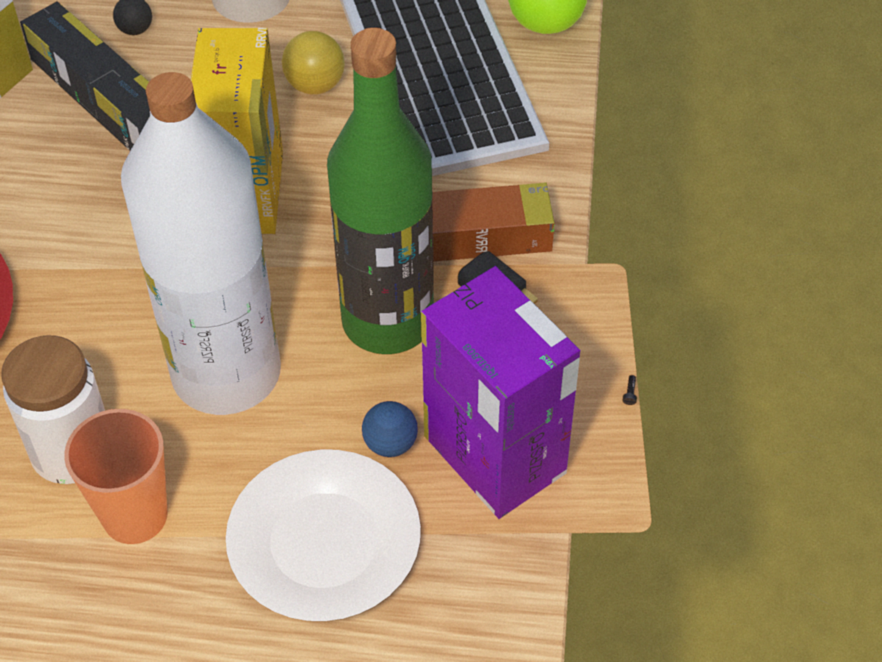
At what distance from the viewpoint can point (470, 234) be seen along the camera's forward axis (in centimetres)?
129.0

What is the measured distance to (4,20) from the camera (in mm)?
1387

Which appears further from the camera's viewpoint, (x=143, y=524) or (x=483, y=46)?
(x=483, y=46)

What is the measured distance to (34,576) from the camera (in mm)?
1142

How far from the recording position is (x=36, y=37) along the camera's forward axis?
4.630ft

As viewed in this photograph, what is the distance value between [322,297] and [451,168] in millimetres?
174

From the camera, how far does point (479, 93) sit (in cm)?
140.9

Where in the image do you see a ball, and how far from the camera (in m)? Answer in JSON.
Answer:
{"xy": [132, 16], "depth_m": 1.452}

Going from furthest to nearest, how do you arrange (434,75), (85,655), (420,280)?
(434,75), (420,280), (85,655)

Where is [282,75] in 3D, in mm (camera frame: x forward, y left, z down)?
(1448, 146, -236)

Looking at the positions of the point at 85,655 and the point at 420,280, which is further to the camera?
the point at 420,280

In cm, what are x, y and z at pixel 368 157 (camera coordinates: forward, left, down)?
(109.2, 5.0, -12.1)

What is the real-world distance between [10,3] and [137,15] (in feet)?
0.39

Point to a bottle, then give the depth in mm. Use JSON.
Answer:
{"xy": [201, 252], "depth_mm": 1066}

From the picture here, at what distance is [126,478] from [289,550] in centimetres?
13.6

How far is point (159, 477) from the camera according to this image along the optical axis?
1.11 metres

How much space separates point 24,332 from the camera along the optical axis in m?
1.27

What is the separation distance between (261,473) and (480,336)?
22.0 cm

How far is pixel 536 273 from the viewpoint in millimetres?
1307
